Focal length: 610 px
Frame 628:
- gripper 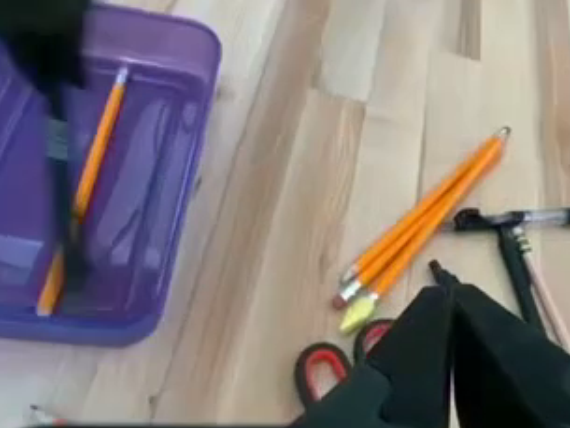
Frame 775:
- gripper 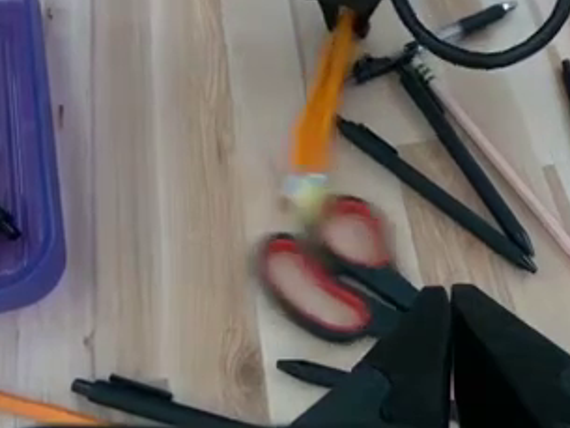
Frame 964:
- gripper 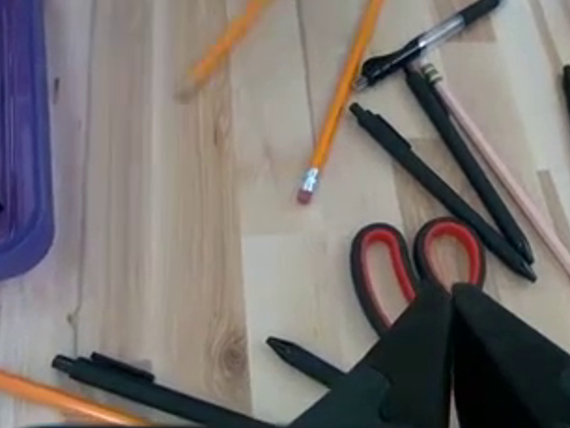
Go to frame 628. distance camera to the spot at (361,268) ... 0.362 m
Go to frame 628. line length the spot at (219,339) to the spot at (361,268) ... 0.091 m
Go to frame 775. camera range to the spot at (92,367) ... 0.299 m
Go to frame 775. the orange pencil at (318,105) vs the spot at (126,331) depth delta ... 0.047 m
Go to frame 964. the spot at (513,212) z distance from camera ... 0.334 m
